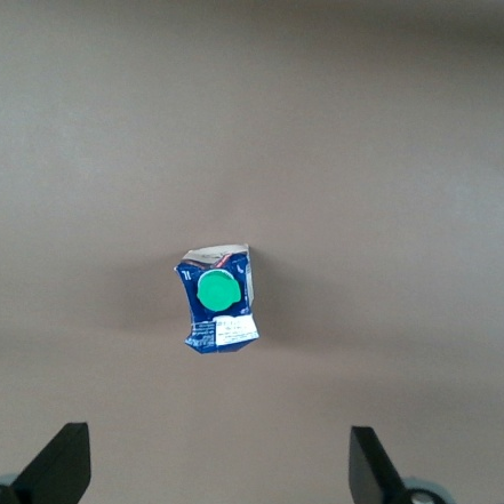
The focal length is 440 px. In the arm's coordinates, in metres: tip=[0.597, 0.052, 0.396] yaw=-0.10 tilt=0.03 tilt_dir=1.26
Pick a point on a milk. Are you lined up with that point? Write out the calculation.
Milk: at (217, 298)
Spot straight below the gripper: (236, 328)
Gap right in the image ≈ -0.015 m
Gap up in the image ≈ 0.025 m
Image right, in the arm's axes = (cos(yaw), sin(yaw)) = (cos(-0.10), sin(-0.10)) = (0.995, -0.100)
Image up, in the arm's axes = (-sin(yaw), cos(yaw)) = (0.100, 0.995)
Move = gap right × image right + gap up × image up = -0.015 × (0.995, -0.100) + 0.025 × (0.100, 0.995) = (-0.012, 0.026) m
Target = tip + move = (0.597, 0.052) + (-0.012, 0.026) = (0.585, 0.078) m
Length of the move = √((-0.012)² + 0.026²) = 0.029 m
Lined up (within 0.02 m)? 0.029 ≥ 0.02, so no
